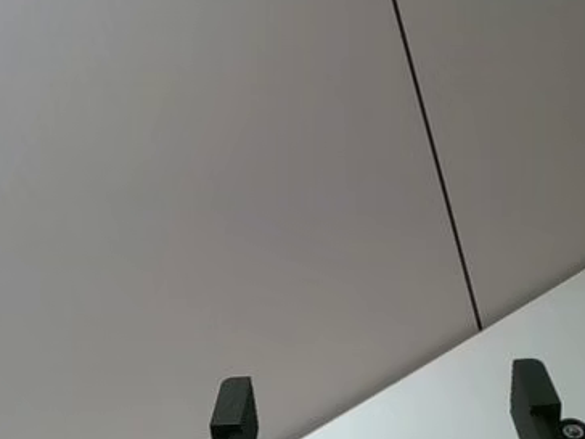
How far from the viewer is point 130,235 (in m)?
0.474

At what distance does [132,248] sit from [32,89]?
0.129 metres

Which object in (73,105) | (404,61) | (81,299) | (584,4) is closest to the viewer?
(73,105)

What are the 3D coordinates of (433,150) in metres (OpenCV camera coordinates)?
(0.125, -0.061, 0.552)

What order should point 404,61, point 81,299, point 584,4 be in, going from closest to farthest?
point 81,299
point 404,61
point 584,4

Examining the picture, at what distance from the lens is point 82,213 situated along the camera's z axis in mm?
460

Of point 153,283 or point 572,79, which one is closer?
point 153,283

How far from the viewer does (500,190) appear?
585 mm

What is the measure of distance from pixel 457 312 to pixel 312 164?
0.208m

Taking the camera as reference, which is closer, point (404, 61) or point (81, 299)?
point (81, 299)

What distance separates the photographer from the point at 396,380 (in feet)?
1.913

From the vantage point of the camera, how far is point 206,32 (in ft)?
1.518

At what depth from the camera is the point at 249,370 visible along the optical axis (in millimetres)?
526

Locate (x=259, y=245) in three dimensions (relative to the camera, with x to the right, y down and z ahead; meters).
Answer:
(-0.025, 0.020, 0.510)

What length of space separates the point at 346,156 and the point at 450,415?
0.220 meters

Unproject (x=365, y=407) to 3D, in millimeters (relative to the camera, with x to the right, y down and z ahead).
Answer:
(61, 154, 529)

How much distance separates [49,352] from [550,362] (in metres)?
0.386

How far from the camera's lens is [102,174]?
0.458 metres

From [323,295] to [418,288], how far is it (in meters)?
0.094

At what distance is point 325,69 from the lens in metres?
0.500

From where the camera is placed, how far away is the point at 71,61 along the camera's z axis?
1.431 feet

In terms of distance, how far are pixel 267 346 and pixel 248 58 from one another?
231 millimetres

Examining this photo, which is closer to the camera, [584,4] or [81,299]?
[81,299]
